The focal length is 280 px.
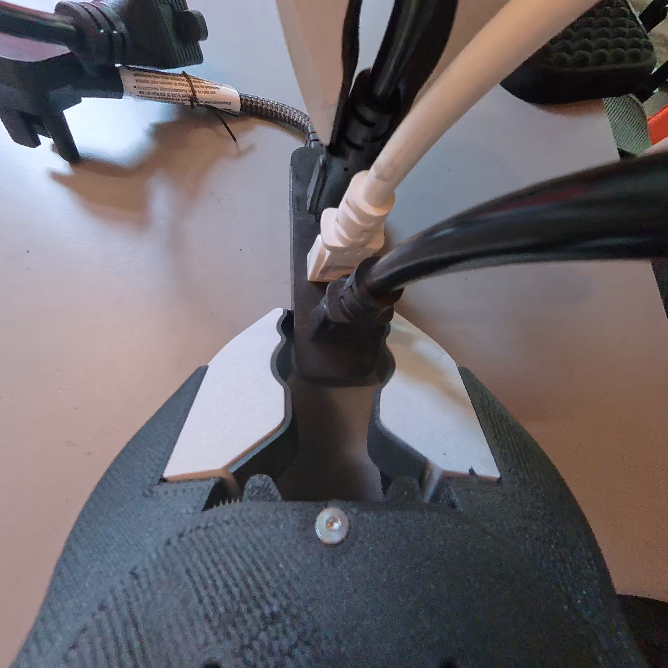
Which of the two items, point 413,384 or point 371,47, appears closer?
point 413,384

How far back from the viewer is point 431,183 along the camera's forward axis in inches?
7.34

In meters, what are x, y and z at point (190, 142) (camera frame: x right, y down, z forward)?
(-0.081, -0.108, 0.158)

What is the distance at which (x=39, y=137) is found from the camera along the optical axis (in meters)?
0.141

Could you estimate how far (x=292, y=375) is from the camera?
0.141m

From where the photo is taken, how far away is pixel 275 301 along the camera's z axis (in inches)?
5.84

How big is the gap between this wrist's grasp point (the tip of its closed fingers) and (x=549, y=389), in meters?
0.140

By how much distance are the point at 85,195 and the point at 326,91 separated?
137 mm

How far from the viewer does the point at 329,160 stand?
0.335ft

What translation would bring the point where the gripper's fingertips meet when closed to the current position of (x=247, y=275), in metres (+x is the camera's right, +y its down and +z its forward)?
(-0.045, -0.022, 0.004)

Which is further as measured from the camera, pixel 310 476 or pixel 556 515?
pixel 310 476

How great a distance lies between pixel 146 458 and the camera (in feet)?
0.211

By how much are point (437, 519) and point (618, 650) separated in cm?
2.7

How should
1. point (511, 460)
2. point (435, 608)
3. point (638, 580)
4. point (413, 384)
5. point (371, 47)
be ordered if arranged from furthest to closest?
1. point (371, 47)
2. point (638, 580)
3. point (413, 384)
4. point (511, 460)
5. point (435, 608)

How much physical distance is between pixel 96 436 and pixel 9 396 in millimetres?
38

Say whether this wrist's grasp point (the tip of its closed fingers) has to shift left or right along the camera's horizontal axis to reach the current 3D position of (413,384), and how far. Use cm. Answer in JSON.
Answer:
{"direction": "right", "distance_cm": 2.5}

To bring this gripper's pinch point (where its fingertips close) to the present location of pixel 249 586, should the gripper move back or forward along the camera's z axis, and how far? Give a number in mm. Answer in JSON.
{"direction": "back", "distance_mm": 101}

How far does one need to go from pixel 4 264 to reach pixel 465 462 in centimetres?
19.8

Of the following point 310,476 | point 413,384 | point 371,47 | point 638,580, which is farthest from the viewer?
point 371,47

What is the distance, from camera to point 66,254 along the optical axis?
13.2 cm

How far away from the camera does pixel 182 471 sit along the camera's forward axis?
62 mm

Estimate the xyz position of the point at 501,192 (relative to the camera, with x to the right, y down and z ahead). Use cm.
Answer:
(11.8, -9.9, 19.7)

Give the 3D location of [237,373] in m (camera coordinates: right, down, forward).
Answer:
(-0.031, 0.013, 0.089)

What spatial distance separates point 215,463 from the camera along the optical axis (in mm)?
64

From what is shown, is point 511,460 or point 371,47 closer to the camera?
point 511,460

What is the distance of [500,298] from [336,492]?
0.490 feet
